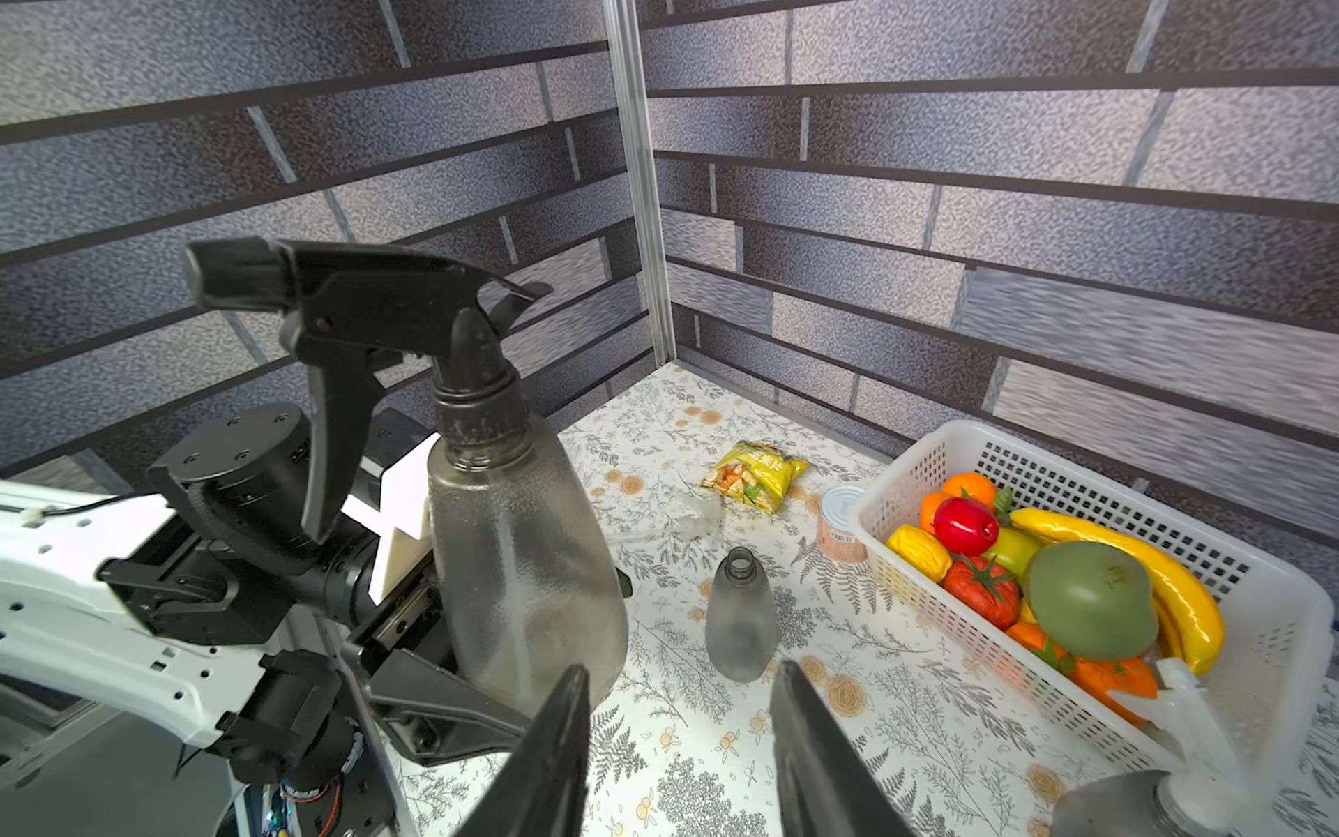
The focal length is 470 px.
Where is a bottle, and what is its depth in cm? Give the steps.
Position in the image: (741, 605)
Opposite edges: (707, 614), (776, 614)
Size in pixels = 776 − 707 = 69 px
Actual size ≈ 6.9 cm
Depth = focal length × actual size / size in pixels = 470 × 6.9 / 69 = 47.0 cm
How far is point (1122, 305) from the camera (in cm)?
48.8
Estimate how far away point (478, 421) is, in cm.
16.1
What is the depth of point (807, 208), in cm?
68.5
